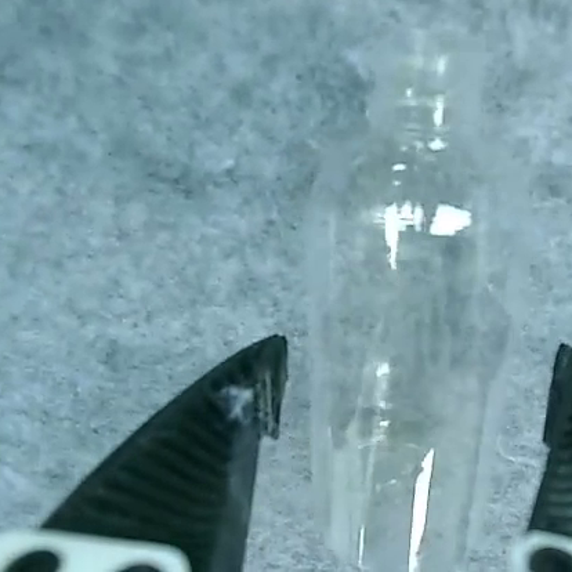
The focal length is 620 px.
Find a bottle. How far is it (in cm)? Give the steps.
Location: (416, 257)
Edges: (310, 300), (518, 300)
Apparent size = 518 - 310 = 208 px
Physical size ~ 4.9 cm
Distance = focal length * physical size / apparent size = 620 * 4.9 / 208 = 14.6 cm
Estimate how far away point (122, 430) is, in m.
0.18
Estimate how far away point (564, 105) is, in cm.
12.3
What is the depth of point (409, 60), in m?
0.12
